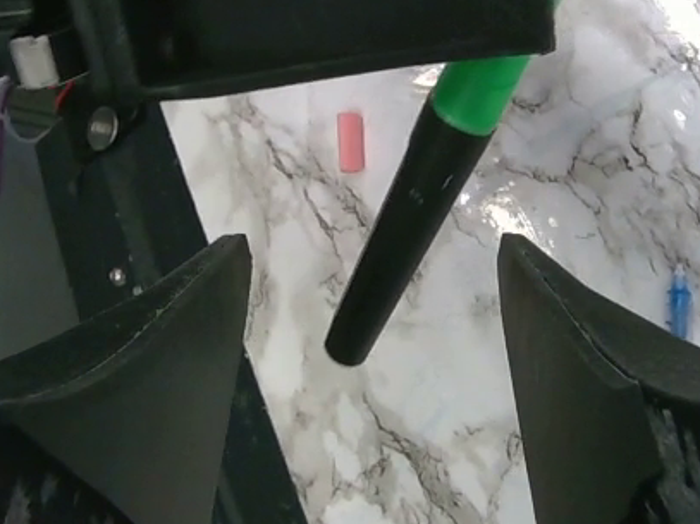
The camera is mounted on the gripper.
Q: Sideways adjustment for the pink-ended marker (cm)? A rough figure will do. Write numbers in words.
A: Left by two centimetres.
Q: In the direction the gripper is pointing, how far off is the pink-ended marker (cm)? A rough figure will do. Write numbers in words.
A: Sixteen centimetres.
